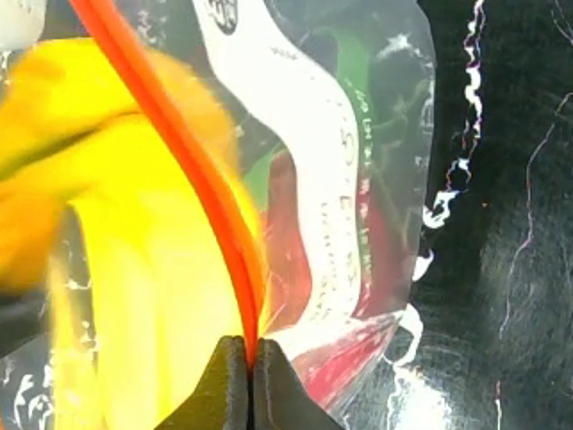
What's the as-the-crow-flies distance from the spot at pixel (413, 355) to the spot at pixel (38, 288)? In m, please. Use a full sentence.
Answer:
Taking depth into account, the spot at pixel (413, 355) and the spot at pixel (38, 288) are 0.268 metres apart.
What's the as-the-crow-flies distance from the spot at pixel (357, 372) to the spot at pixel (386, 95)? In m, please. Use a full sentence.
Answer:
Taking depth into account, the spot at pixel (357, 372) and the spot at pixel (386, 95) are 0.152 metres apart.
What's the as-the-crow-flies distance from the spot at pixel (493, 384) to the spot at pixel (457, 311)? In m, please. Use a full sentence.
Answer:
Taking depth into account, the spot at pixel (493, 384) and the spot at pixel (457, 311) are 0.043 metres apart.
